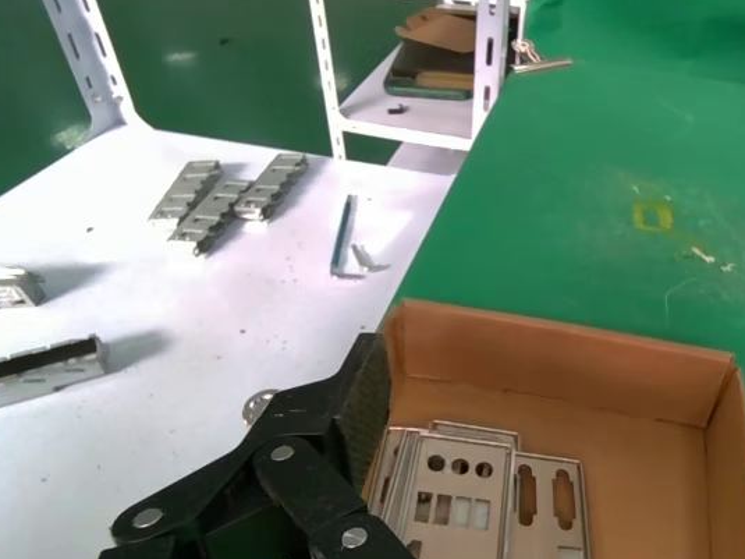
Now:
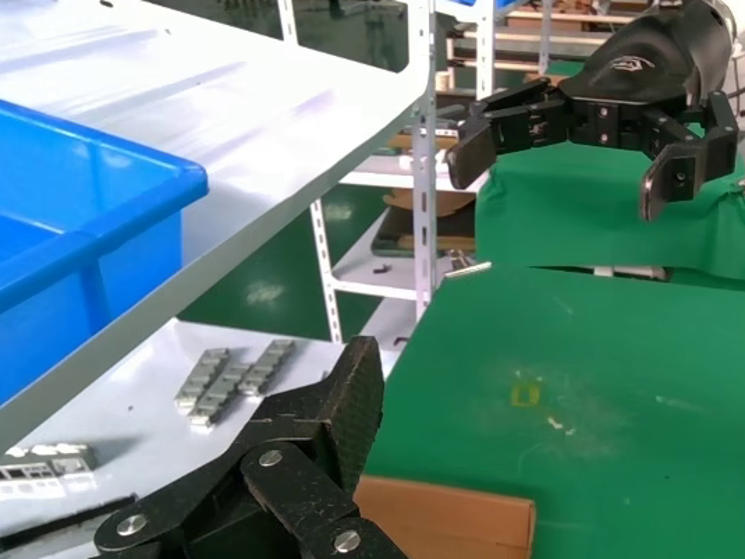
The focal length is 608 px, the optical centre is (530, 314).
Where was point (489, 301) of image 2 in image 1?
[579, 101]
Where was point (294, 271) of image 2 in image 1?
[292, 118]
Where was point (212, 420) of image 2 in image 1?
[201, 248]
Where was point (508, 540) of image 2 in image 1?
[681, 414]
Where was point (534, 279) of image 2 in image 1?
[633, 79]
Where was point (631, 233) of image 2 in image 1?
[714, 62]
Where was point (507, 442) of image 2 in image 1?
[642, 277]
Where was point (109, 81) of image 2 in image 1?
out of view
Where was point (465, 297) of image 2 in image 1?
[545, 95]
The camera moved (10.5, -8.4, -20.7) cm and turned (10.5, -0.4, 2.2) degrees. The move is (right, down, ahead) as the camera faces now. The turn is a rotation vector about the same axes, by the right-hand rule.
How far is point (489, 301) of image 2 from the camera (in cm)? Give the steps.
Same point in image 1: (579, 101)
Lens distortion: small
Without the rotation = (579, 101) rotated by (-10.5, 0.4, -2.2) degrees = (575, 218)
Shift in x = 575 - 489 = 86 px
Pixels from centre = 575 - 530 = 45 px
Depth = (focal length * move right - pixels from centre * move ahead) / shift = (608 * 10.5 - 45 * (-20.7)) / 86 = (6384 - (-931.5)) / 86 = 7315.5 / 86 = 85.1 cm
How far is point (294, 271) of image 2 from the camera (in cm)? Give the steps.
Same point in image 1: (292, 118)
Lens distortion: small
Without the rotation = (292, 118) rotated by (-10.5, 0.4, -2.2) degrees = (301, 244)
Shift in y = 244 - 271 = -27 px
Pixels from centre = 244 - 314 = -70 px
Depth = (focal length * move down - pixels from centre * move ahead) / shift = (608 * (-8.4) - (-70) * (-20.7)) / (-27) = (-5107.2 - 1449) / (-27) = -6556.2 / (-27) = 242.8 cm
